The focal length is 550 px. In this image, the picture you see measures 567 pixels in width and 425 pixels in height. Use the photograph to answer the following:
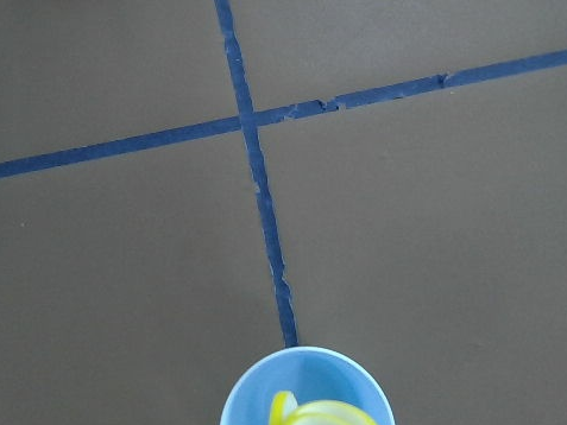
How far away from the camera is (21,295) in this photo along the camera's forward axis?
0.334m

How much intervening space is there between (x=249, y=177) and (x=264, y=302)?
0.078m

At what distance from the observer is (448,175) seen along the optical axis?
13.56 inches

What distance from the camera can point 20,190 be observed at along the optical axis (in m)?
0.346

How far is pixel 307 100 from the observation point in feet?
1.164

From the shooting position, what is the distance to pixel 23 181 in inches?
13.68

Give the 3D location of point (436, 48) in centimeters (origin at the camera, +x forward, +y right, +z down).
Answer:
(36.0, 10.0, -10.8)

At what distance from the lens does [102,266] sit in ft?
1.105

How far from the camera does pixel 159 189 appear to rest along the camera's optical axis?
345mm

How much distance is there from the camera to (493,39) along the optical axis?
0.361m

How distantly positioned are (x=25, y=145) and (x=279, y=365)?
0.728 ft

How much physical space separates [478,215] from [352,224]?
7.8 cm

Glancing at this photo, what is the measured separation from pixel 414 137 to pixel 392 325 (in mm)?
119

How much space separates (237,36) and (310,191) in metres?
0.116

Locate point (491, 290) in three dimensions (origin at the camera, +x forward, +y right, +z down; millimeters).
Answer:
(331, 125, 47)

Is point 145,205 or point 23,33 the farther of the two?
point 23,33

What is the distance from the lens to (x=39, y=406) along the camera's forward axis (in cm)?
32.2

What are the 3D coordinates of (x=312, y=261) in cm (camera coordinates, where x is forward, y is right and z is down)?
(33.5, 1.7, 3.0)

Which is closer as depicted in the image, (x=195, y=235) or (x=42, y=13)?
(x=195, y=235)

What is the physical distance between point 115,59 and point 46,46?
0.156ft

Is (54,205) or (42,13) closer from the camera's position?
(54,205)
